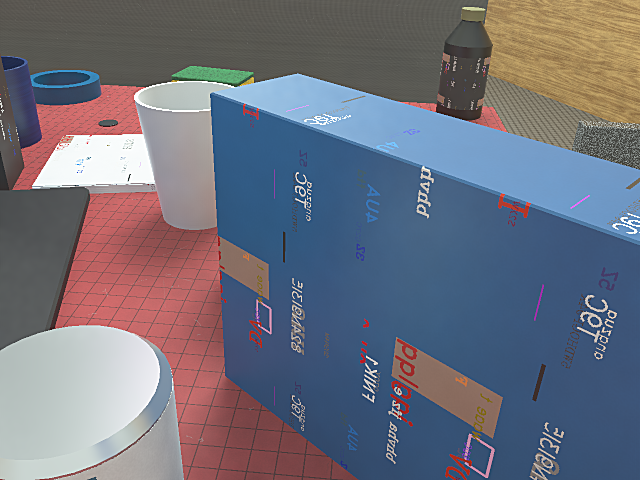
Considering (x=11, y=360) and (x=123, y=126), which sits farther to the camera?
(x=123, y=126)

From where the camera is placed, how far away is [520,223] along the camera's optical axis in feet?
0.647

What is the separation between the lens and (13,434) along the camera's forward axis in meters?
0.190

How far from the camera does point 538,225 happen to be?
7.60 inches

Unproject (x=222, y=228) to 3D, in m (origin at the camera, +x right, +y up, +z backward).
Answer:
(-0.051, 0.006, -0.322)

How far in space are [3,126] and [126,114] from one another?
0.241 m

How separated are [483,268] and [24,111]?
0.628m

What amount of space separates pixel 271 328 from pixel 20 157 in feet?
1.455

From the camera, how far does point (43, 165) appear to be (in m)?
0.654

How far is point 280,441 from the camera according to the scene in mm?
333

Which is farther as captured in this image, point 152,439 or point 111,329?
point 111,329

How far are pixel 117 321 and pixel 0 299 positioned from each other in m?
0.081

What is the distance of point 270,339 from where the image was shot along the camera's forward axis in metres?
0.325

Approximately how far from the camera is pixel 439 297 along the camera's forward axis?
0.232 m

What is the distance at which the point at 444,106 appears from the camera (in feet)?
2.761

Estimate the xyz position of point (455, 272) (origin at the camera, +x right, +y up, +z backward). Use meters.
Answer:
(0.049, -0.012, -0.223)

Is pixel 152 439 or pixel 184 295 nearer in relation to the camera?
pixel 152 439
